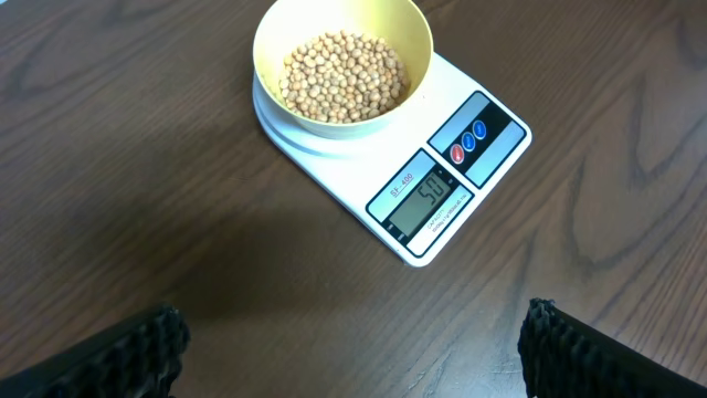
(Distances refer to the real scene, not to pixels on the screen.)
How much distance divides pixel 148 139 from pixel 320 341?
0.220m

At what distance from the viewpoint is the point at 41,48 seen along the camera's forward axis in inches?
13.28

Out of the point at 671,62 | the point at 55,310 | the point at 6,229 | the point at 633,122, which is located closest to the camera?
the point at 55,310

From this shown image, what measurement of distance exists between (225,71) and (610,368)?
1.129 ft

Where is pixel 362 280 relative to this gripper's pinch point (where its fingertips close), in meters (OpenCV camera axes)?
(0.006, 0.026, 0.170)

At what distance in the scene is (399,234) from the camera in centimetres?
25.9

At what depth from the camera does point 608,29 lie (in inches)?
13.57

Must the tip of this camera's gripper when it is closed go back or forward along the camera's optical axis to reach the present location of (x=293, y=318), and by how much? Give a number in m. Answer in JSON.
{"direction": "forward", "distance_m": 0.161}

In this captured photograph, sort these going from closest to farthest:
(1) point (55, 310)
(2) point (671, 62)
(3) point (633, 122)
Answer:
(1) point (55, 310), (3) point (633, 122), (2) point (671, 62)

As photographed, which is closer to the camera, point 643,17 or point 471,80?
point 471,80

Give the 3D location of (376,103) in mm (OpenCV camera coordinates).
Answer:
(15, -70, 262)

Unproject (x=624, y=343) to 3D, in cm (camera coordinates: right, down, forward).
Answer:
(19.0, 10.2, 25.1)

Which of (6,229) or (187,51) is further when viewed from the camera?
(187,51)

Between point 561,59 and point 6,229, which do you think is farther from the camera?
point 561,59

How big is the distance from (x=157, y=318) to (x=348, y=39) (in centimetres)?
25.6

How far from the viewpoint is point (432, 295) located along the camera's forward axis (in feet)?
0.859

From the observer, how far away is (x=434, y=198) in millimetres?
269

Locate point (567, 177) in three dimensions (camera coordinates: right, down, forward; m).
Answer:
(0.174, -0.018, 0.293)

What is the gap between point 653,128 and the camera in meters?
0.308

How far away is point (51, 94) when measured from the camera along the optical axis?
320mm

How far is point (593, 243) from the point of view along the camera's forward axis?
27.5 centimetres

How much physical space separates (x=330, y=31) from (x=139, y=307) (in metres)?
0.255

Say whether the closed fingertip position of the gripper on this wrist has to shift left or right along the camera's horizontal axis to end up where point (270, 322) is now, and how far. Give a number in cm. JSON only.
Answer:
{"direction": "left", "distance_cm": 6.0}

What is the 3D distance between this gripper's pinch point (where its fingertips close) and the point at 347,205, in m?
0.172

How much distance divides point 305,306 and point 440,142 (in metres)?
0.161

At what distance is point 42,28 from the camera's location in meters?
0.345

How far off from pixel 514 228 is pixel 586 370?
221mm
